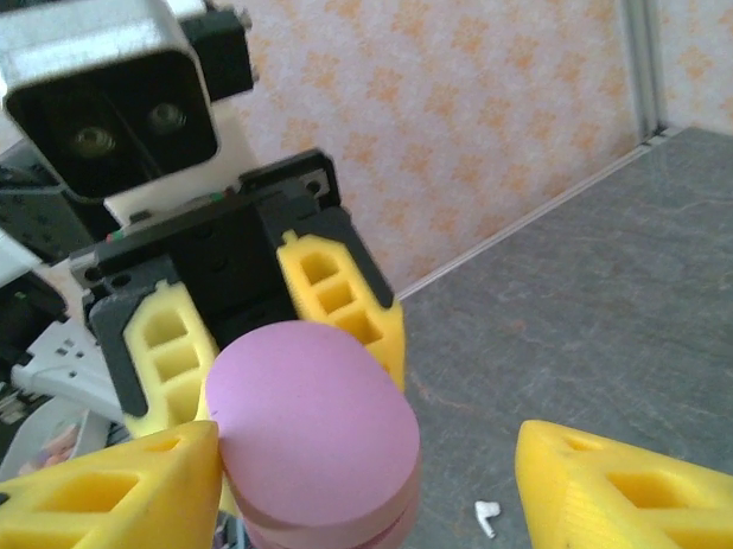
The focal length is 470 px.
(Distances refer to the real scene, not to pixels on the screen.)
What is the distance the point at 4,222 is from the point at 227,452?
239 millimetres

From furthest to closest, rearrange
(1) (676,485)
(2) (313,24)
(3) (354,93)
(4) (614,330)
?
1. (3) (354,93)
2. (2) (313,24)
3. (4) (614,330)
4. (1) (676,485)

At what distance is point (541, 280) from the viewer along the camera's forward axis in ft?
2.076

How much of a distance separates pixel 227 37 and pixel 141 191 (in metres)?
0.061

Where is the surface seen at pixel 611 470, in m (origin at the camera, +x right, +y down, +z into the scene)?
(0.037, 0.030, 0.070)

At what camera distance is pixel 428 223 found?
79.3 centimetres

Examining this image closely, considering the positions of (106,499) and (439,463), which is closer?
(106,499)

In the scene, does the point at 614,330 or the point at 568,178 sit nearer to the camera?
the point at 614,330

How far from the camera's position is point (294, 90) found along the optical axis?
2.081 ft

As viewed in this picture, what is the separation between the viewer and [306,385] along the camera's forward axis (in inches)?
4.15

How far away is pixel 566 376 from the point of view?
510 mm

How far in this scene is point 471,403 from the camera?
54.1cm

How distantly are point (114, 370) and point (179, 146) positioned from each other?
0.203ft

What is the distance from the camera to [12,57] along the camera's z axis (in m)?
0.096

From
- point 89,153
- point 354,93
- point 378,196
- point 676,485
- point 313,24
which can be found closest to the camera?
point 676,485

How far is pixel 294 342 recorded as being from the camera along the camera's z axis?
0.382 feet

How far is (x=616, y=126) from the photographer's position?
79.9 centimetres

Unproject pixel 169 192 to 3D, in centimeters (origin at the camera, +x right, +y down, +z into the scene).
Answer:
(-6.8, -2.8, 15.9)

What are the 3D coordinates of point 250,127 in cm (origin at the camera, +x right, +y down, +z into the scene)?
(-16.1, -20.4, 64.2)

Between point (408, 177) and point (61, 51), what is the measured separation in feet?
2.188

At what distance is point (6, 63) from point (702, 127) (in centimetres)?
88.7

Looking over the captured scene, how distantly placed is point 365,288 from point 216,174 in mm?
70
